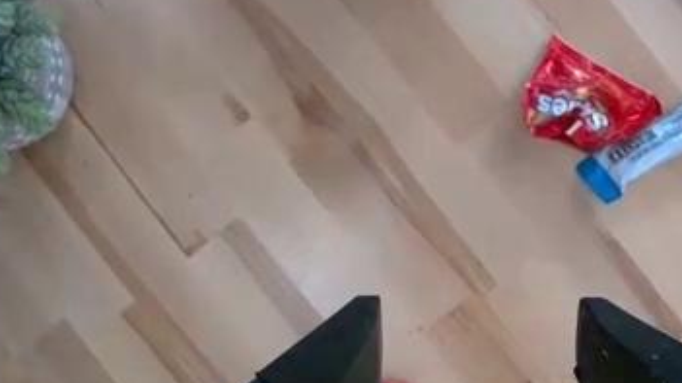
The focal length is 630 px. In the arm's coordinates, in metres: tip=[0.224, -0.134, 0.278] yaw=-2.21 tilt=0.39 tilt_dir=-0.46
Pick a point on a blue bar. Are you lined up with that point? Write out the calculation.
Blue bar: pixel (655, 144)
Going straight down, the gripper lands at: (485, 267)
Error right in the picture ≈ 0.099 m
Error up in the picture ≈ 0.073 m
Picture right, in the arm's axes = (cos(yaw), sin(yaw)) = (cos(-2.21), sin(-2.21)) = (-0.597, -0.803)
Picture up, in the arm's axes = (-sin(yaw), cos(yaw)) = (0.803, -0.597)
Move = error right × picture right + error up × picture up = 0.099 × (-0.597, -0.803) + 0.073 × (0.803, -0.597) = (0.000, -0.123) m
Goal = tip + move = (0.224, -0.134) + (0.000, -0.123) = (0.224, -0.257) m
Distance to move = √(0.000² + (-0.123)²) = 0.123 m
Lined up (within 0.02 m)? 0.123 ≥ 0.02, so no
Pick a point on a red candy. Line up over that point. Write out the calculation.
Red candy: pixel (583, 94)
Going straight down, the gripper lands at: (485, 267)
Error right in the picture ≈ 0.058 m
Error up in the picture ≈ 0.104 m
Picture right, in the arm's axes = (cos(yaw), sin(yaw)) = (cos(-2.21), sin(-2.21)) = (-0.597, -0.803)
Picture up, in the arm's axes = (-sin(yaw), cos(yaw)) = (0.803, -0.597)
Move = error right × picture right + error up × picture up = 0.058 × (-0.597, -0.803) + 0.104 × (0.803, -0.597) = (0.049, -0.109) m
Goal = tip + move = (0.224, -0.134) + (0.049, -0.109) = (0.273, -0.243) m
Distance to move = √(0.049² + (-0.109)²) = 0.120 m
Lined up before the move (within 0.02 m)? 0.120 ≥ 0.02, so no
